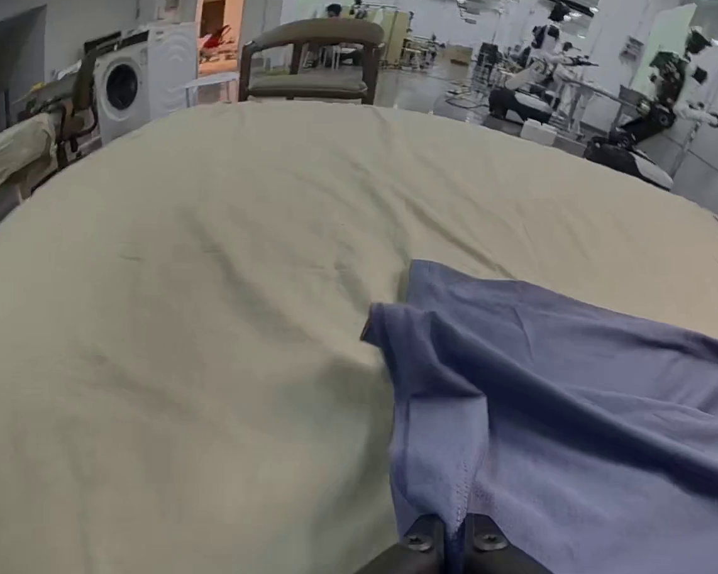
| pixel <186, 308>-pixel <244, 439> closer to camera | Pixel <244, 439> |
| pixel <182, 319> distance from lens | 0.27 m |
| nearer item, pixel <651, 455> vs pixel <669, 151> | Pixel <651, 455> |
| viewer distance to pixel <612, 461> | 0.15 m |
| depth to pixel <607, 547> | 0.11 m |
